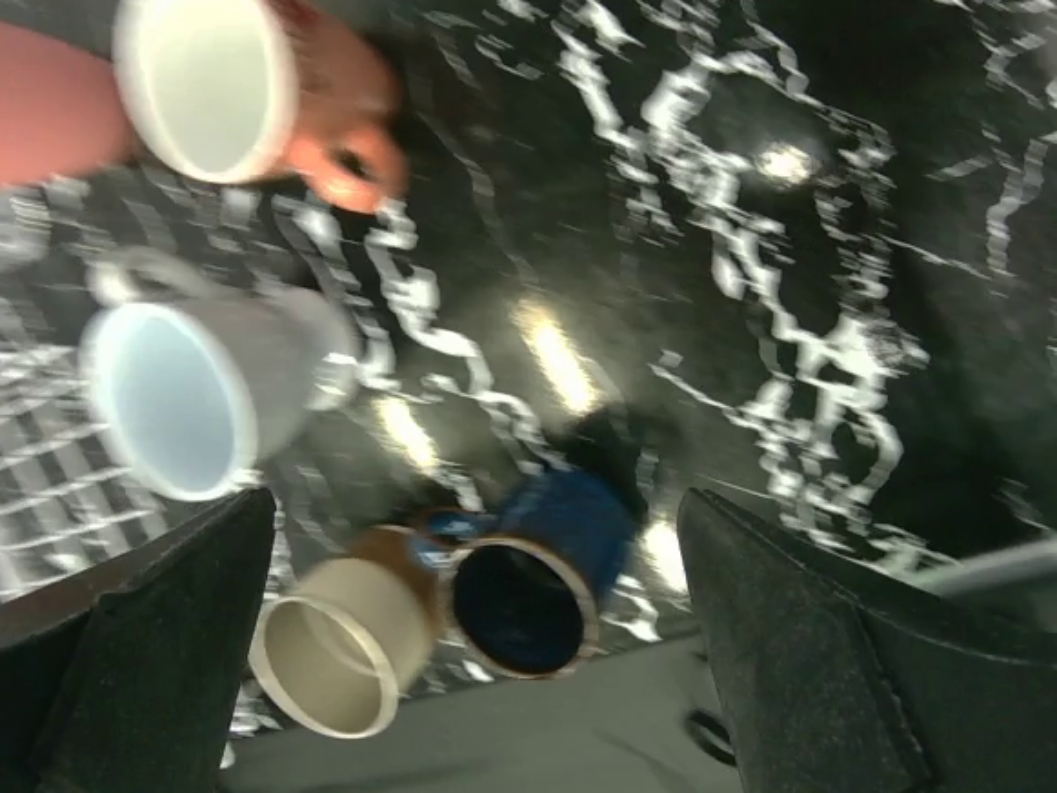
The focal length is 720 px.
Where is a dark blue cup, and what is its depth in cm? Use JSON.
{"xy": [524, 588], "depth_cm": 31.7}
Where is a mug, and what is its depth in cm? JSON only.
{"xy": [246, 84], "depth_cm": 24.1}
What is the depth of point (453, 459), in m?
0.358
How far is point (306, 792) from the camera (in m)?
0.502
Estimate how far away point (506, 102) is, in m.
0.289
